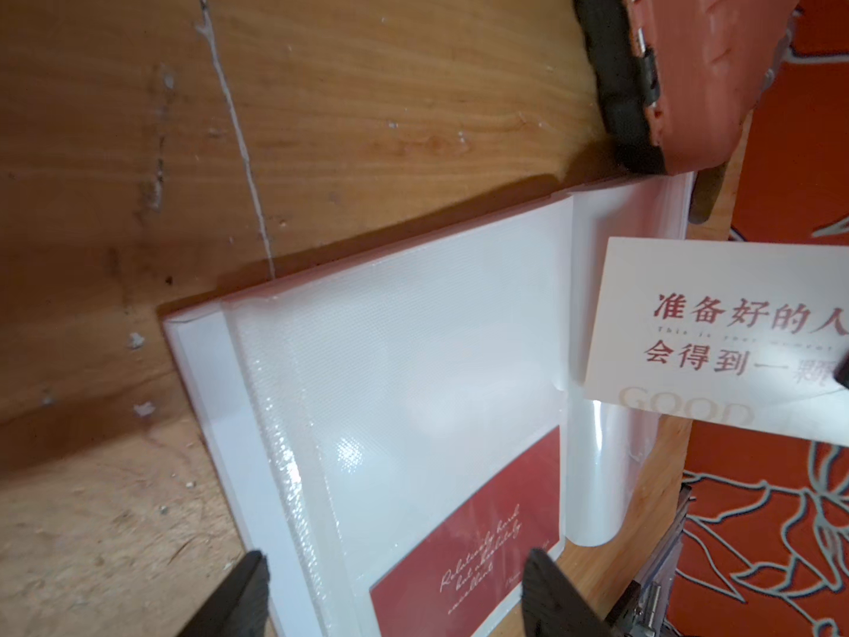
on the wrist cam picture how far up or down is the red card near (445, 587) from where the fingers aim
11 cm down
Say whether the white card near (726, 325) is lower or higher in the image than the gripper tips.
higher
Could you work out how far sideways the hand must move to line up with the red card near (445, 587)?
3 cm to the right
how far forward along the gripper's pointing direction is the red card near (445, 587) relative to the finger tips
approx. 7 cm
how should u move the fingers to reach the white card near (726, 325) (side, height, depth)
17 cm to the right, then 0 cm up, then 12 cm forward
